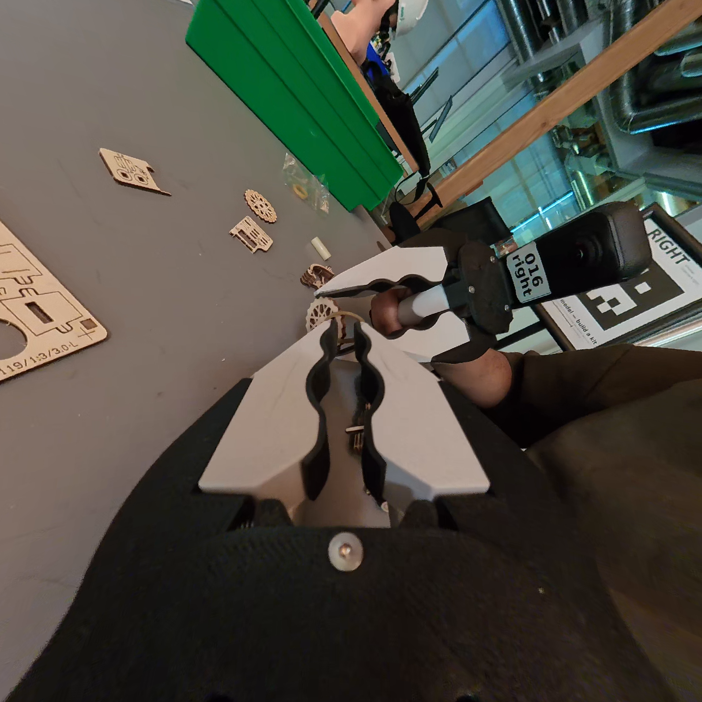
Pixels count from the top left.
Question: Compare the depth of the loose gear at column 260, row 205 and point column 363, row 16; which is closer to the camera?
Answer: The loose gear at column 260, row 205

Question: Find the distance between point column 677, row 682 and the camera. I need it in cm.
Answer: 15.2 cm

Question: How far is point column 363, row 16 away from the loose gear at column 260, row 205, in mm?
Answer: 1555 mm

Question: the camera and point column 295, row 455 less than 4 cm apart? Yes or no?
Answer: No

